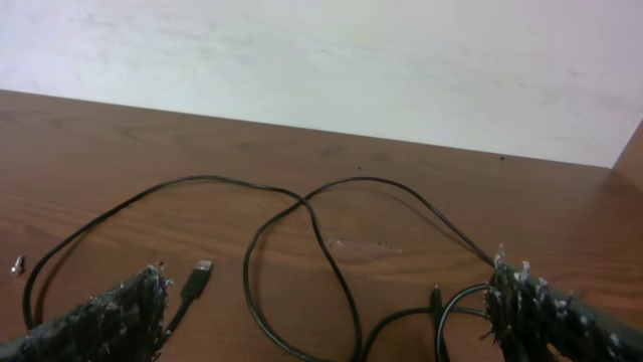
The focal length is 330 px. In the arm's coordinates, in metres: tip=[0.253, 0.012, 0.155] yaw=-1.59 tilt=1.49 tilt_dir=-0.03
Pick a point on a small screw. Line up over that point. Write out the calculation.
Small screw: pixel (16, 269)
Spot straight below the gripper: below the picture
Offset right in the picture ≈ -0.248 m
Offset up in the picture ≈ 0.137 m
Picture right, in the arm's axes = (cos(yaw), sin(yaw)) = (cos(-1.59), sin(-1.59)) = (-0.019, -1.000)
Picture up, in the arm's axes = (-sin(yaw), cos(yaw)) = (1.000, -0.019)
Move = offset right · picture right + offset up · picture up = -0.248 · (-0.019, -1.000) + 0.137 · (1.000, -0.019) = (0.142, 0.245) m
Target = tip + move = (0.253, 0.012) + (0.142, 0.245) = (0.395, 0.257) m
Distance to move = √(0.142² + 0.245²) = 0.283 m
Lined up before moving (within 0.02 m)? 0.283 ≥ 0.02, so no
